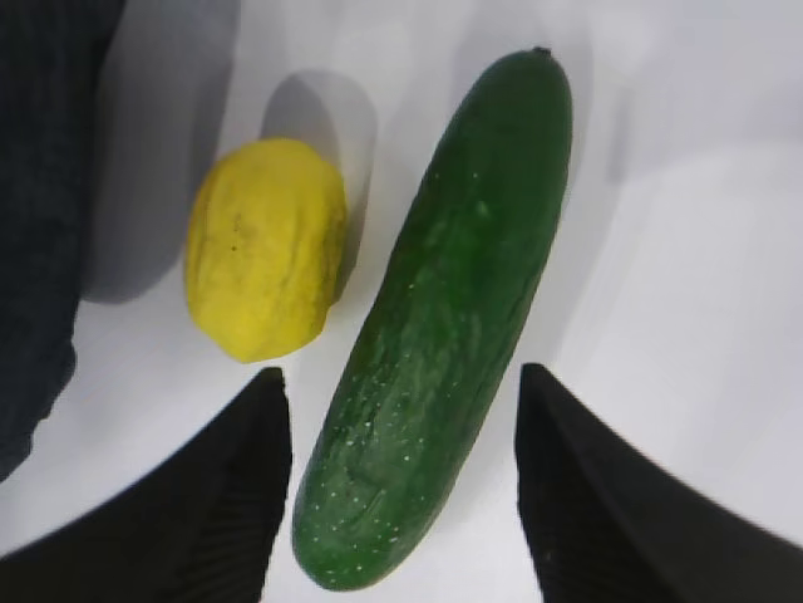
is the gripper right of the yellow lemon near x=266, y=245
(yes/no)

yes

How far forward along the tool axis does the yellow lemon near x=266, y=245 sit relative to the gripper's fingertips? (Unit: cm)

Approx. 8.8 cm.

